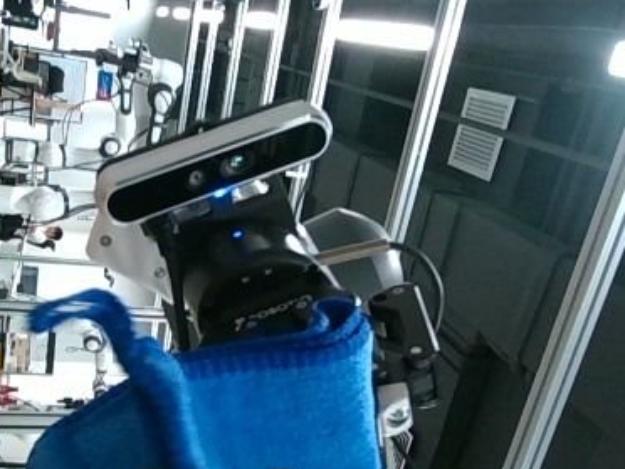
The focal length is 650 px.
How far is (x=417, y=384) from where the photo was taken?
1.236 ft

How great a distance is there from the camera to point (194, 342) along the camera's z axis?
0.310 m

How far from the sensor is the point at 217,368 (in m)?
0.175

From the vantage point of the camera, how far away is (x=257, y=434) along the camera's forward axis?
177 mm

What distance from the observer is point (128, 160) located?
0.283 meters

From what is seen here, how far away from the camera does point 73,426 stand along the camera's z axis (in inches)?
6.65

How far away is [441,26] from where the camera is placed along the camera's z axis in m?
1.441

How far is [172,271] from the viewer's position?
29.6cm

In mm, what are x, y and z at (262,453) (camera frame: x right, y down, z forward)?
(-14, 61, 177)

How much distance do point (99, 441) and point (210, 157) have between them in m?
0.150

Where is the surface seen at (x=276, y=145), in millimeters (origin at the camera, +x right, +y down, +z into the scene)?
(-17, -39, 295)

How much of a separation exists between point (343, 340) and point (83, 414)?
76 mm

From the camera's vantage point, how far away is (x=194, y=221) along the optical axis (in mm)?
295

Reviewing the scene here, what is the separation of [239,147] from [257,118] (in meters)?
0.018

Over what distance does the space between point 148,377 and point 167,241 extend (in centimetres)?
15.0

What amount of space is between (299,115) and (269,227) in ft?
0.172

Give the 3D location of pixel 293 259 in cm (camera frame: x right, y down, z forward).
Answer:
(-0.9, 1.1, 28.4)

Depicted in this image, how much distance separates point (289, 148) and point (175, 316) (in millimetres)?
93
